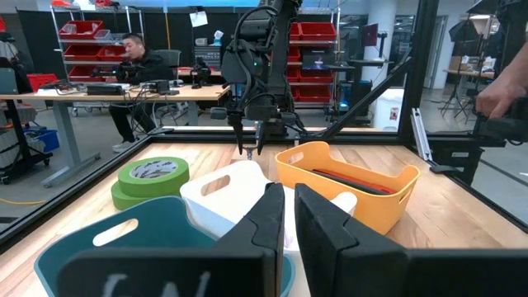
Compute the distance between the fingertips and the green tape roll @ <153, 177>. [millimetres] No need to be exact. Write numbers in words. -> three hundred ninety-five millimetres
